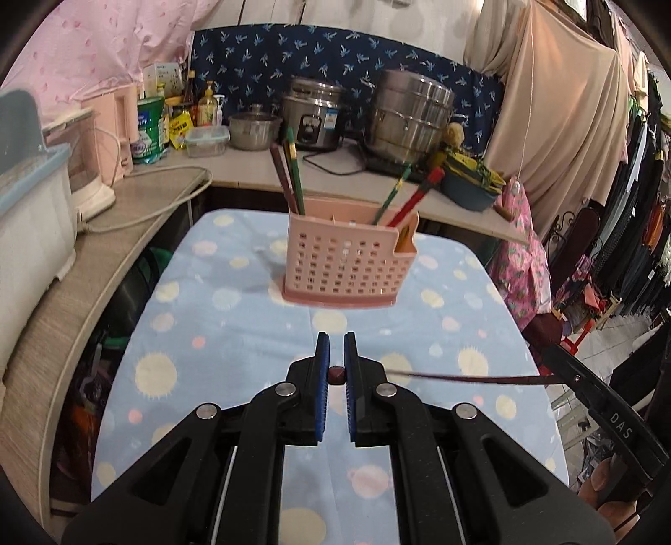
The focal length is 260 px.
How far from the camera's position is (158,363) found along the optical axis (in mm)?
255

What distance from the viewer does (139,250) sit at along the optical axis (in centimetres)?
32.1

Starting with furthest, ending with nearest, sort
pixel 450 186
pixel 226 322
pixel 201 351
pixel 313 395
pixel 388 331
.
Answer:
pixel 450 186 > pixel 388 331 > pixel 226 322 > pixel 201 351 > pixel 313 395

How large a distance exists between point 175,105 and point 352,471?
1.10m

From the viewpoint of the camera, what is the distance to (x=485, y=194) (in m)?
0.71

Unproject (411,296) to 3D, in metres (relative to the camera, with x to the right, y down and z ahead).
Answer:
(0.132, 0.043, 0.443)

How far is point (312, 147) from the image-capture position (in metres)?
0.82

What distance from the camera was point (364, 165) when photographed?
84.5 cm

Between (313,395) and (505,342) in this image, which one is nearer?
(313,395)

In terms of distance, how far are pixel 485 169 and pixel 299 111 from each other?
632mm

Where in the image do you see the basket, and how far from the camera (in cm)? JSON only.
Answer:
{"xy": [350, 262], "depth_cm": 34.2}

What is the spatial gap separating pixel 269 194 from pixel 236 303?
14.61 inches

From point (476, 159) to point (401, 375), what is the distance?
1.06 meters

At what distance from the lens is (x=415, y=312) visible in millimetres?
414

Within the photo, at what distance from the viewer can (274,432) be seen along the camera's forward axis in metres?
0.06

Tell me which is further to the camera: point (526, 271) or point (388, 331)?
point (526, 271)

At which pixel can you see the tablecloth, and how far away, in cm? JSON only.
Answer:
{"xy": [235, 336], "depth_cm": 31.8}

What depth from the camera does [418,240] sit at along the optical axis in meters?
0.59

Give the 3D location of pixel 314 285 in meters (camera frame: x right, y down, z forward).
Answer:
(-0.032, 0.019, 0.366)
